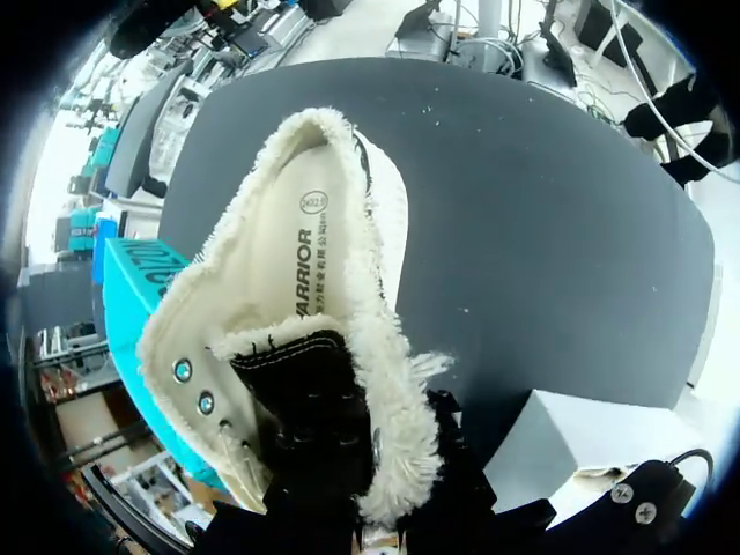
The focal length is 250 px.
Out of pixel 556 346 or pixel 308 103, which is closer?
pixel 556 346

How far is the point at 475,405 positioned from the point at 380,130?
0.344 meters

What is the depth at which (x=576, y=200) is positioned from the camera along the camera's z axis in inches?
7.72

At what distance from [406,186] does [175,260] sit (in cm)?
40.1

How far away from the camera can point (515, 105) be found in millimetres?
203

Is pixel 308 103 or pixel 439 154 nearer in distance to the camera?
pixel 439 154

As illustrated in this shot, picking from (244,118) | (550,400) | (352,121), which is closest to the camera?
(550,400)

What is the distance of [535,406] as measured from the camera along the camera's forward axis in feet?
0.678

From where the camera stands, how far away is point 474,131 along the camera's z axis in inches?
8.74

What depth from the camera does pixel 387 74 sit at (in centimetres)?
24.2

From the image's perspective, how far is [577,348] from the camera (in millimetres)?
206

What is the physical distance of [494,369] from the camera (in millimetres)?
237

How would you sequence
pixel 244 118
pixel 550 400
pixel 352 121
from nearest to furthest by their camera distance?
pixel 550 400 < pixel 352 121 < pixel 244 118

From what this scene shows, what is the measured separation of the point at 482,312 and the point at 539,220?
4.68 inches

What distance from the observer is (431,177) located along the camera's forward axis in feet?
0.789

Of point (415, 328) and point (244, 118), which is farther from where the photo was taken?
point (244, 118)

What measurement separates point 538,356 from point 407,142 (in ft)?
0.928

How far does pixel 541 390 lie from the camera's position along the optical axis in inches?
8.68

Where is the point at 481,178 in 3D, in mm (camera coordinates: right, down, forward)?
(111, -113, 226)

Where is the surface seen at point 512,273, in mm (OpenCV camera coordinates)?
(140, -11, 225)

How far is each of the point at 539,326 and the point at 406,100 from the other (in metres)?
0.309

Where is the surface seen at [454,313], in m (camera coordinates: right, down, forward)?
(0.081, 0.031, 0.245)

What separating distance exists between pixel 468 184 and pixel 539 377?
0.231 meters
